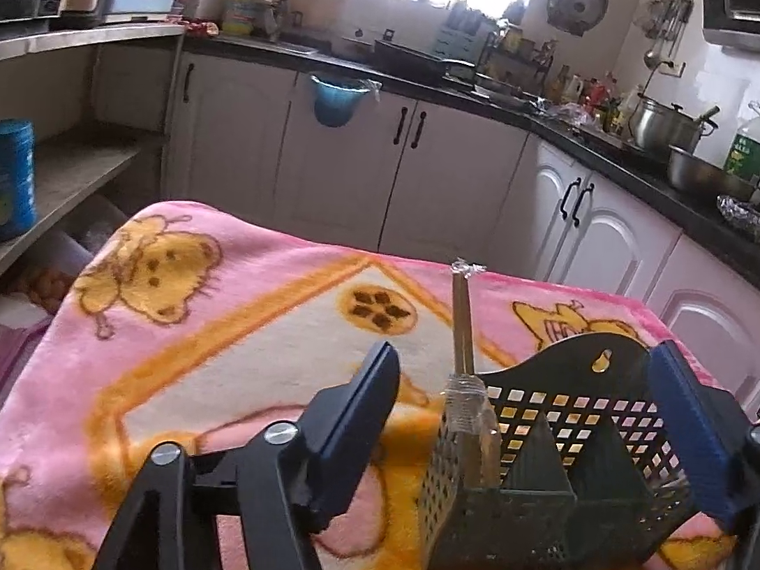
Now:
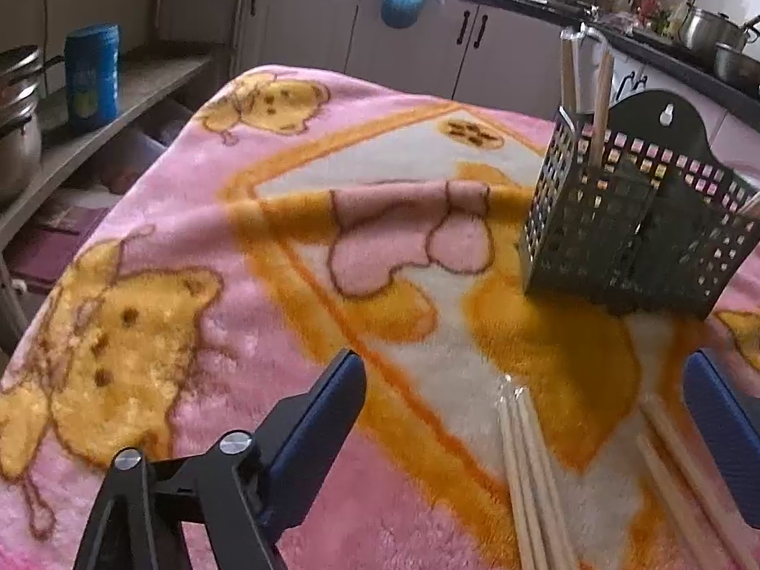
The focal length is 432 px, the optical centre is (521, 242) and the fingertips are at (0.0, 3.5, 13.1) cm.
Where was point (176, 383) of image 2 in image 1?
out of view
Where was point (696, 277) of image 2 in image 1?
[628, 539]
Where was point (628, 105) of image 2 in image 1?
[553, 351]
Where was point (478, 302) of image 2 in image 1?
out of view
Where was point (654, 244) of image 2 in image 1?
[582, 518]
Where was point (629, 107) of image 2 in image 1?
[554, 353]
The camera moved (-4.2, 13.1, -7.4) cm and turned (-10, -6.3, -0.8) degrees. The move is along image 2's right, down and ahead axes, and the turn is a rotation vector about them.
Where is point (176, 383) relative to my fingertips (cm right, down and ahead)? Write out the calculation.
Same point in image 1: out of view, so can't triangulate
Depth by eye ~ 15.7 cm
Right of the camera ~ -17.5 cm
Down from the camera ~ 7.1 cm
From the fingertips = (right, down, depth) - fingertips = (-17.5, 7.1, 15.7) - (0.0, 3.5, 13.1) = (-17.5, 3.6, 2.6) cm
If I closed now, would that point be between the fingertips? no
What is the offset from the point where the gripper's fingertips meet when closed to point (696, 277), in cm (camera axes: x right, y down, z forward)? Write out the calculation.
Same point in image 1: (628, 539)
Lens distortion: too large to triangulate
Depth by eye ~ 33.1 cm
Right of the camera ~ 14.2 cm
Down from the camera ~ 2.8 cm
From the fingertips = (right, down, depth) - fingertips = (14.2, 2.8, 33.1) - (0.0, 3.5, 13.1) = (14.2, -0.7, 20.0) cm
If I closed now, would that point be between the fingertips? no
